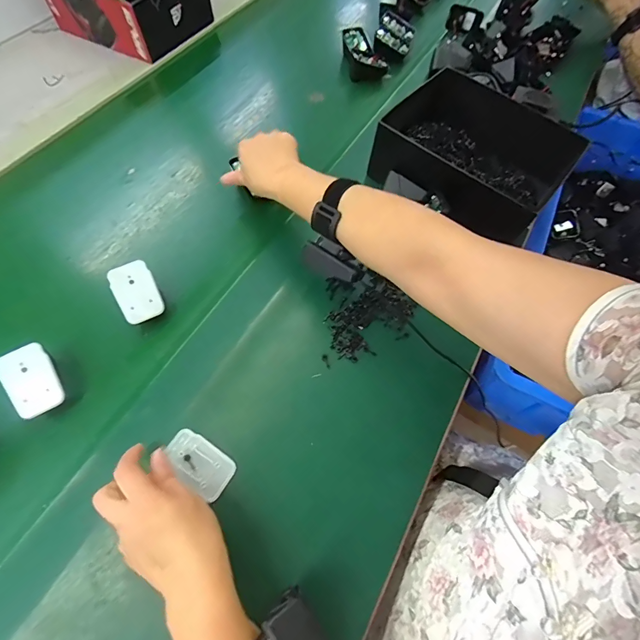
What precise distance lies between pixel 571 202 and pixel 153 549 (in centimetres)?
88.9

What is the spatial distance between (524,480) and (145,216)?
20.53 inches

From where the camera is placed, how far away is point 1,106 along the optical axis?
0.579m

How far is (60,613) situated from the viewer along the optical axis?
0.304 metres

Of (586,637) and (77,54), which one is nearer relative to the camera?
(586,637)

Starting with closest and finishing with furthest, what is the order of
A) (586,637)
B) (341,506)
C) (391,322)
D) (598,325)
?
(586,637) → (598,325) → (341,506) → (391,322)

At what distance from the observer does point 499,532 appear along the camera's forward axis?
24.2 centimetres

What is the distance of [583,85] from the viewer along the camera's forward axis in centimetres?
78.6

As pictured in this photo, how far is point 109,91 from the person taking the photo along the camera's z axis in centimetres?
60.0

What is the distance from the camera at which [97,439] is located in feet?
1.235

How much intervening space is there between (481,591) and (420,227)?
0.271 meters

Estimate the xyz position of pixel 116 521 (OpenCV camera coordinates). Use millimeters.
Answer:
(-159, 157, 289)

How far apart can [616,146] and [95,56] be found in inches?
37.62

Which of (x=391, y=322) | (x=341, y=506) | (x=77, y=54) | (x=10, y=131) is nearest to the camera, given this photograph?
(x=341, y=506)

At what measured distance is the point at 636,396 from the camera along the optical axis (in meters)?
0.181

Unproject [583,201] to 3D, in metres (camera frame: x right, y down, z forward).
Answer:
(0.531, -0.238, 0.746)

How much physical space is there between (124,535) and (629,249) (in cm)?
82.8

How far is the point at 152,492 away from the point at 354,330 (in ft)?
0.847

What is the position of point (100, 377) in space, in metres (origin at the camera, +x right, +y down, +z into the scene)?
(-0.241, 0.063, 0.407)

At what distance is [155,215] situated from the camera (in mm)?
510

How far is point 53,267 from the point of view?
1.611 feet

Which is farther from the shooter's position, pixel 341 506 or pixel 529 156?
pixel 529 156
